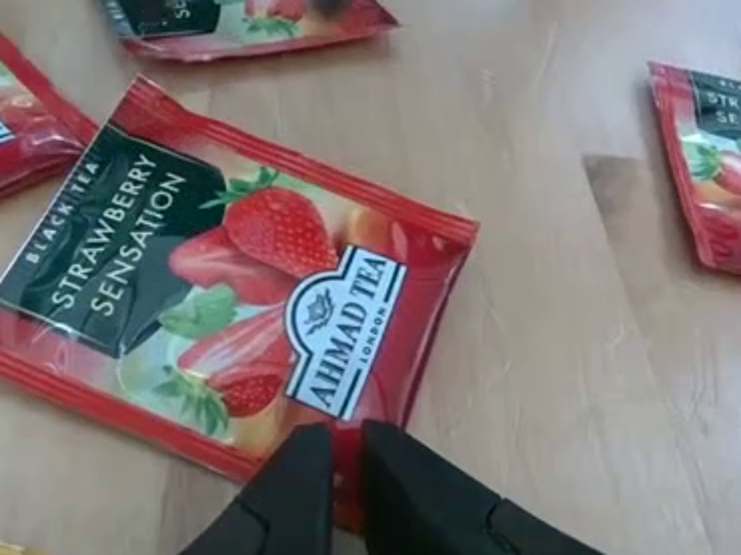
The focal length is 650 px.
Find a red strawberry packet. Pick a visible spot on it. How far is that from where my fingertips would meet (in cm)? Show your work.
Where the fingertips would meet: pixel (338, 438), depth ≈ 11.0 cm
Red strawberry packet: pixel (217, 301), depth ≈ 11.8 cm
Forward = object depth − fingertip depth = 11.8 − 11.0 = 0.8 cm
Right of the fingertips ≈ -2.1 cm
Down from the fingertips ≈ -2.3 cm
Straight-line distance = √(forward² + right² + down²) = √(0.8² + (-2.1)² + (-2.3)²) = 3.2 cm
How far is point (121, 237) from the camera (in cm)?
12.1
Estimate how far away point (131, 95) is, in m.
0.139
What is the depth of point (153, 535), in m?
0.101
